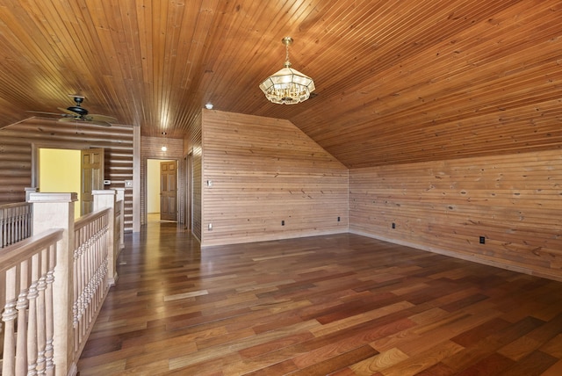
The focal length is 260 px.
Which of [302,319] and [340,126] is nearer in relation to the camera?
[302,319]

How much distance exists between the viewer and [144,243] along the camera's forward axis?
545 cm

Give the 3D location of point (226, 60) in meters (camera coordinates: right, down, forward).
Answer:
(-0.65, -1.53, 3.15)

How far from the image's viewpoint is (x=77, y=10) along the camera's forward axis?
89.2 inches

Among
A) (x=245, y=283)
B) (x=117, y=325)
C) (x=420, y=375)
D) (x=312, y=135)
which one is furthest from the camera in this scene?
(x=312, y=135)

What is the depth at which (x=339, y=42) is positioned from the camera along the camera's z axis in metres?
2.75

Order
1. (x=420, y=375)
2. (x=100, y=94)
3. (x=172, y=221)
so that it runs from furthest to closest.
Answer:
(x=172, y=221)
(x=100, y=94)
(x=420, y=375)

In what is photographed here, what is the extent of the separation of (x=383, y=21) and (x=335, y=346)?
2793mm

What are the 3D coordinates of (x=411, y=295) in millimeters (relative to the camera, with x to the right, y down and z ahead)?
(1440, 1188, 2912)

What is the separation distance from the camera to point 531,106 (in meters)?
2.96

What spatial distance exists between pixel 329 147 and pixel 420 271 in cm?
331

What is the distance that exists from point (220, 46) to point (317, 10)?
1114mm

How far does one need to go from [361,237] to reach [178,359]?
502 cm

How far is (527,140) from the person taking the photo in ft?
11.3

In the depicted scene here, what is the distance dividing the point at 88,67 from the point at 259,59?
2147mm

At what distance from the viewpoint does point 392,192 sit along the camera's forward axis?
573 cm

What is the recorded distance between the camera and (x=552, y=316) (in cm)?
246

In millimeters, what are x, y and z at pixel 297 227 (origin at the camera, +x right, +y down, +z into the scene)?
(378, 910, 6141)

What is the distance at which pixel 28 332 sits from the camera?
3.70 feet

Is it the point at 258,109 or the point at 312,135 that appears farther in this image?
the point at 312,135

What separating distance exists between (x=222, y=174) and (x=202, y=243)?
1421 mm

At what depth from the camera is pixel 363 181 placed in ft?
21.1
